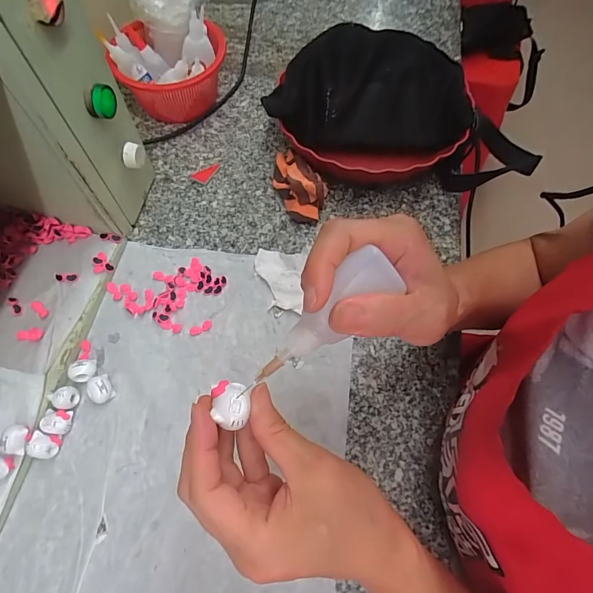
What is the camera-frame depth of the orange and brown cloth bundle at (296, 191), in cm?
46.3
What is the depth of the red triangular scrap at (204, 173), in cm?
48.9
